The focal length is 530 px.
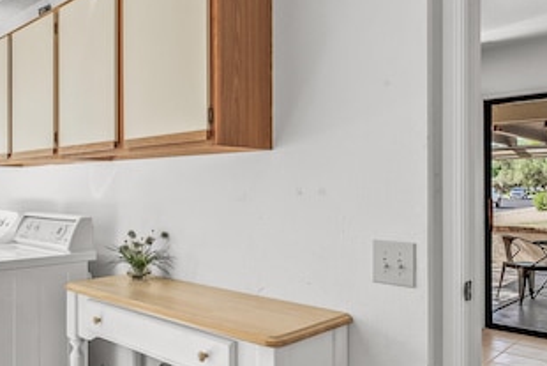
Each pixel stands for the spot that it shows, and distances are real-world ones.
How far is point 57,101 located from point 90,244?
77 cm

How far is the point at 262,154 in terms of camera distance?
212 cm

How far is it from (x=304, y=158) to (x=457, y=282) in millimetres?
640

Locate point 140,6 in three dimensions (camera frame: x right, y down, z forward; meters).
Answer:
(-0.54, -0.71, 2.06)

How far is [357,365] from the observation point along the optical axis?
187 cm

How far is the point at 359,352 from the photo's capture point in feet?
6.13

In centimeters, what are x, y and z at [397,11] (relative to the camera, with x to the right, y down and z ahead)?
(38, -54, 176)

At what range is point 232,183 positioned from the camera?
2.23 m

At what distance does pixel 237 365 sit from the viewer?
168cm

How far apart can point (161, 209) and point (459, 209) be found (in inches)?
53.5

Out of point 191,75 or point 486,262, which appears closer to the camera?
point 191,75

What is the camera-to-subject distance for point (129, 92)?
2.12 m

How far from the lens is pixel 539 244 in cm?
536

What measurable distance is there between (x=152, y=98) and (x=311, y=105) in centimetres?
61

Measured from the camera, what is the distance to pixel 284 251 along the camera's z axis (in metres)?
2.06

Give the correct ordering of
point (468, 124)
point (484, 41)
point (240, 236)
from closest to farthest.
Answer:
1. point (468, 124)
2. point (240, 236)
3. point (484, 41)

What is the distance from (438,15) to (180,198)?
1303mm

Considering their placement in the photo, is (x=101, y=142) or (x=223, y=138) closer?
(x=223, y=138)

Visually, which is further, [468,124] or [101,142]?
[101,142]

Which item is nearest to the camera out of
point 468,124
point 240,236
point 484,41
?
point 468,124

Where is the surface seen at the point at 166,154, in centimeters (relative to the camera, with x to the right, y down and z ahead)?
(-47, -12, 224)

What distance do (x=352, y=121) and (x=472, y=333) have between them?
2.44 ft

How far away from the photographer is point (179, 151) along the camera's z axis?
209cm
